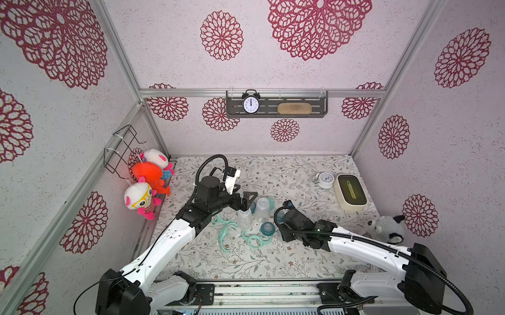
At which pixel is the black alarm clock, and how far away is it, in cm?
(251, 102), 91.2 cm
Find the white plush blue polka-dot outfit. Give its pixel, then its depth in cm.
(157, 157), 95.2 cm
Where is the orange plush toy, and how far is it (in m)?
(149, 171), 0.891 m
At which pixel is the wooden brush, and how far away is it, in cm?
(283, 108), 92.6 cm
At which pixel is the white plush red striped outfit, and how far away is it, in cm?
(139, 195), 81.9 cm
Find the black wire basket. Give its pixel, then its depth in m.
(123, 142), 0.806 m
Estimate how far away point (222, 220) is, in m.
0.925
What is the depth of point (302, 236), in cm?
63.5
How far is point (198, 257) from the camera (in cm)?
84.7
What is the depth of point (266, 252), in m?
0.865
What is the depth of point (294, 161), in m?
1.218
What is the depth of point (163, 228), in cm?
93.6
